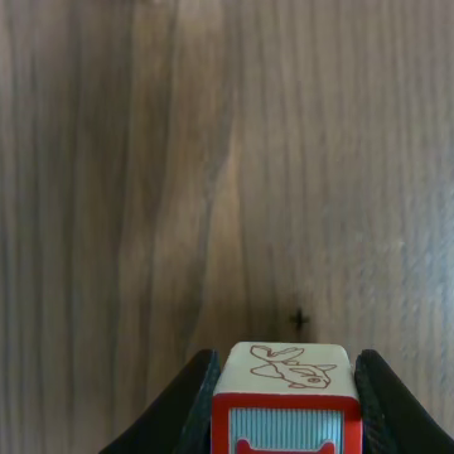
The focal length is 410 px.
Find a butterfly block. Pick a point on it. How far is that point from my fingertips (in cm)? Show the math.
Where the fingertips would meet: at (279, 372), depth ~ 9.5 cm
Butterfly block: at (286, 410), depth ~ 7.7 cm
Forward = object depth - fingertip depth = 7.7 - 9.5 = -1.8 cm
Right of the fingertips ~ 0.2 cm
Down from the fingertips ~ 0.1 cm
Distance = sqrt(forward**2 + right**2 + down**2) = sqrt((-1.8)**2 + 0.2**2 + 0.1**2) = 1.8 cm
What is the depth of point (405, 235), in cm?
11.6
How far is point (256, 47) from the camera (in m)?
0.121
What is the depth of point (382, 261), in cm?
11.7
